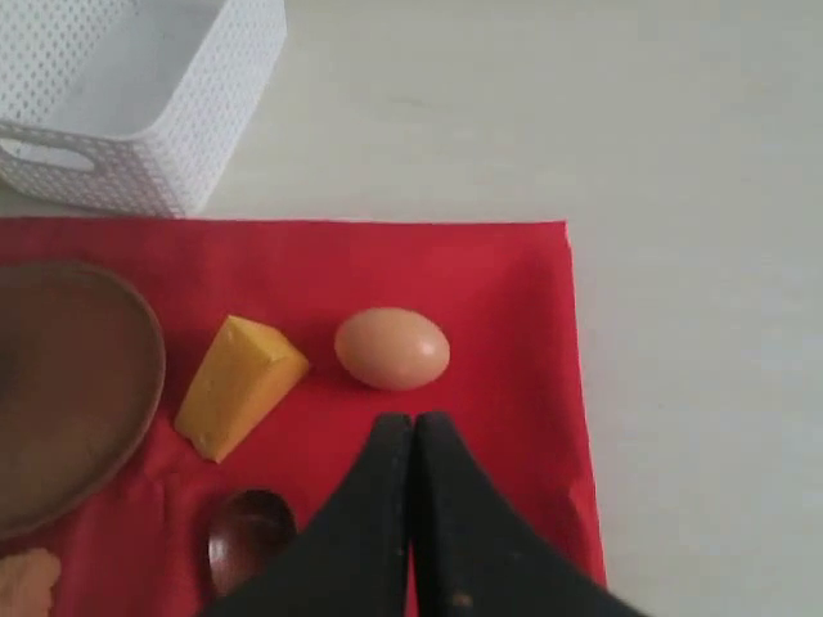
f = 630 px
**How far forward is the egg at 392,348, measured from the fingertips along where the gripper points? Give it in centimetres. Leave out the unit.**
17.6

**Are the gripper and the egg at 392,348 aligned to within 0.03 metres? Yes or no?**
no

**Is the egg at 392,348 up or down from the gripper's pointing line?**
down

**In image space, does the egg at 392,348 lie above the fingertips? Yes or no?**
yes

